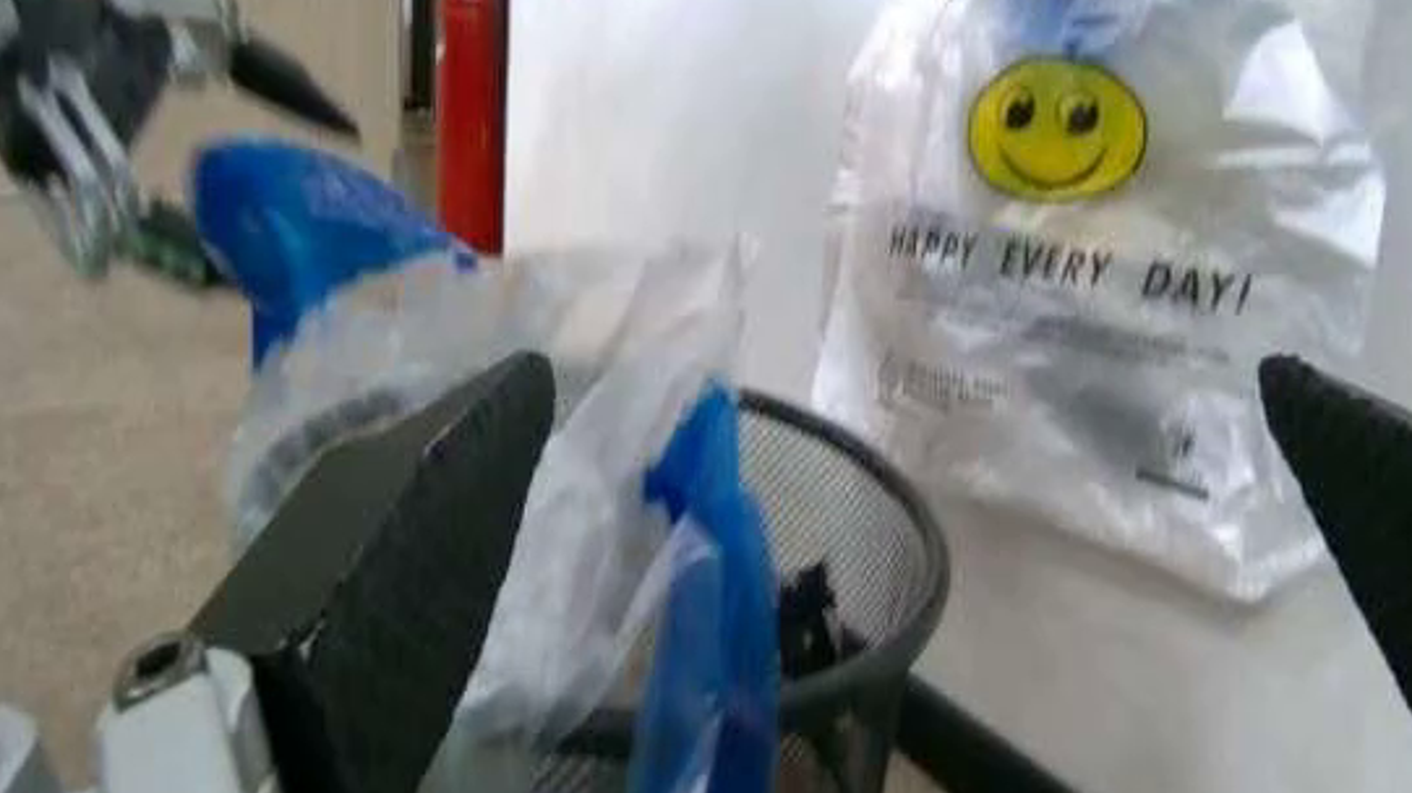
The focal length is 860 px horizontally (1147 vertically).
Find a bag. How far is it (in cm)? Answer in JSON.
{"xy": [1110, 194], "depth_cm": 44.7}
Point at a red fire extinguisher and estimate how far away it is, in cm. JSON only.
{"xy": [471, 29], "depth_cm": 107.6}
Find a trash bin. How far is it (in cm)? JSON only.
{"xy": [841, 512], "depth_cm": 38.7}
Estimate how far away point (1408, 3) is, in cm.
38.4
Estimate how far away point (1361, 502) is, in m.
0.103
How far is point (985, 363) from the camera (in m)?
0.494
